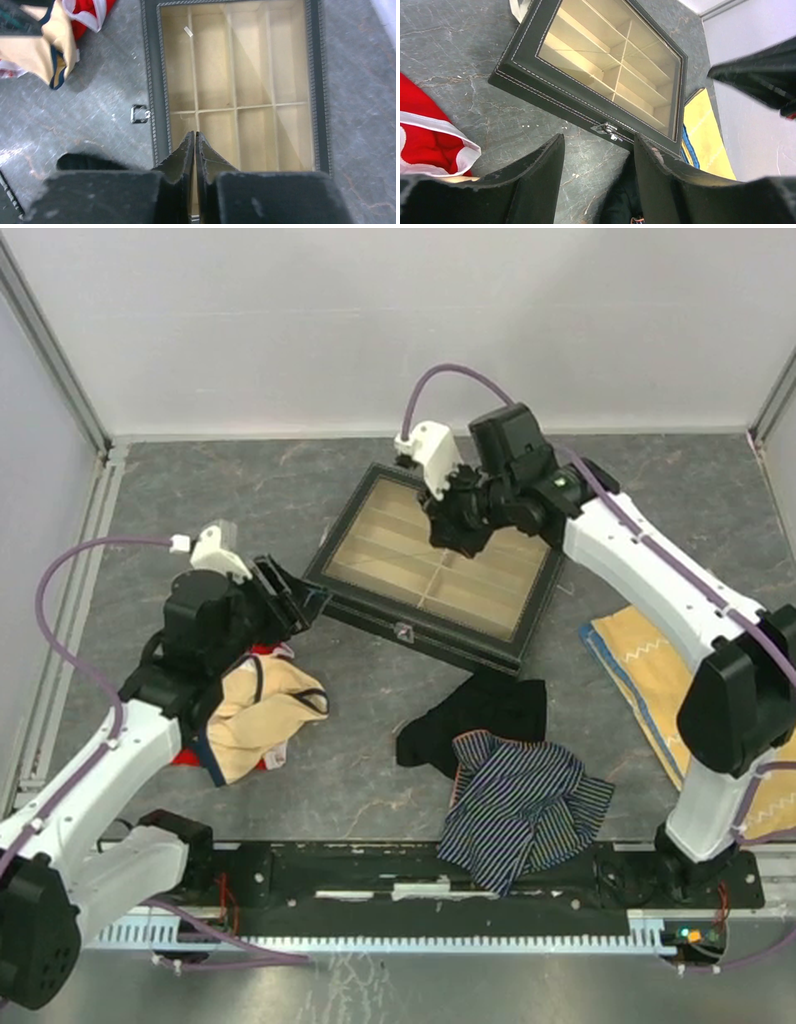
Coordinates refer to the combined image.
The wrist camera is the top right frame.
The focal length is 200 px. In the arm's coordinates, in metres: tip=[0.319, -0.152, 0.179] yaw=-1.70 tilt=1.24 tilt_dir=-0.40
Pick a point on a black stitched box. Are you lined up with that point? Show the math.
Black stitched box: at (540, 79)
Spot straight below the gripper: (523, 152)
Gap right in the picture ≈ -0.016 m (measured in the arm's xy plane; from this camera angle, the point appears right of the landing spot)
Gap up in the picture ≈ 0.074 m
Picture right, in the arm's axes = (cos(yaw), sin(yaw)) = (cos(-1.70), sin(-1.70)) = (-0.129, -0.992)
Picture up, in the arm's axes = (-sin(yaw), cos(yaw)) = (0.992, -0.129)
Move = gap right × picture right + gap up × picture up = -0.016 × (-0.129, -0.992) + 0.074 × (0.992, -0.129) = (0.075, 0.006) m
Target = tip + move = (0.319, -0.152) + (0.075, 0.006) = (0.394, -0.146) m
Distance to move = √(0.075² + 0.006²) = 0.075 m
Lined up (within 0.02 m)? 0.075 ≥ 0.02, so no
